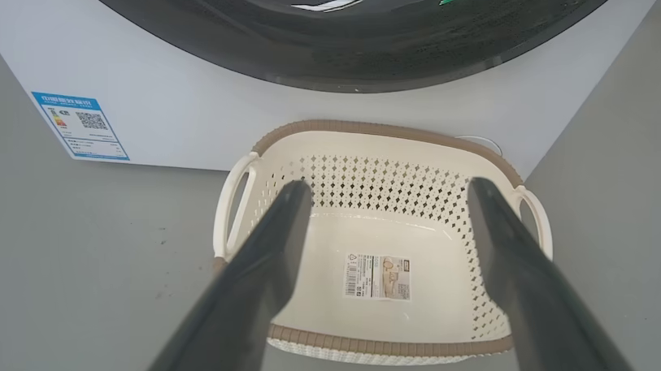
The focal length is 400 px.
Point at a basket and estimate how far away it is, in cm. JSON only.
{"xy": [386, 173], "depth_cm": 47.4}
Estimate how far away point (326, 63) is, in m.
0.318
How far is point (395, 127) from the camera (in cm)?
43.9
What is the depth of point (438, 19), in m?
0.291
